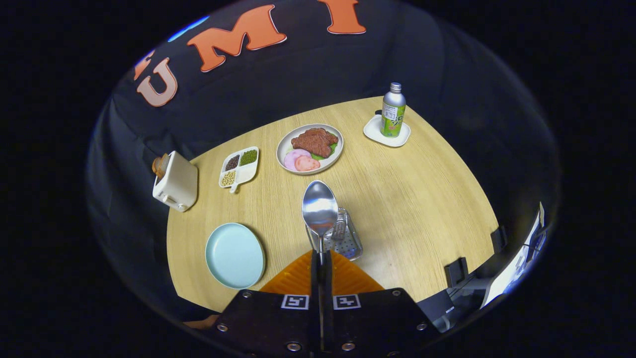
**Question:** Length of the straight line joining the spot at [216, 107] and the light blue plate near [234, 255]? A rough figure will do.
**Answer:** 69 cm.

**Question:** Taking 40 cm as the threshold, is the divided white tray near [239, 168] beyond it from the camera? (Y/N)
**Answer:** Y.

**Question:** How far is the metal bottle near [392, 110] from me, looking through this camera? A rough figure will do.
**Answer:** 36 cm.

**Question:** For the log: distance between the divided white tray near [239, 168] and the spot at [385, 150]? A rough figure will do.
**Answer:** 48 cm.

